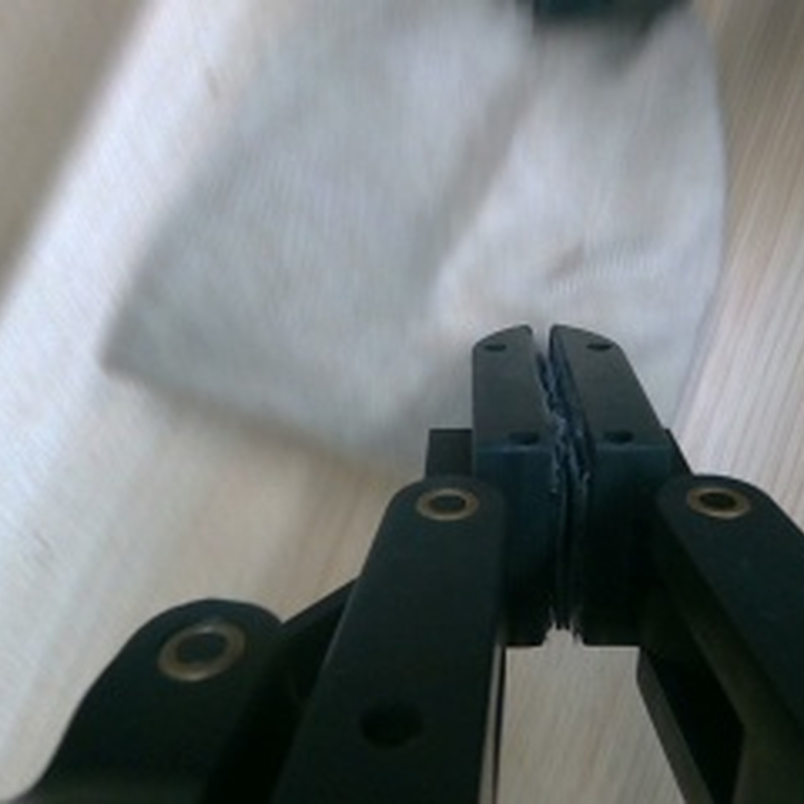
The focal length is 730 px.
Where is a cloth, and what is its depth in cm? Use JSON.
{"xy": [457, 185], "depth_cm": 11.8}
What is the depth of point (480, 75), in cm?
12.0
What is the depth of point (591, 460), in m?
0.080
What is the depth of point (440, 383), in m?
0.112
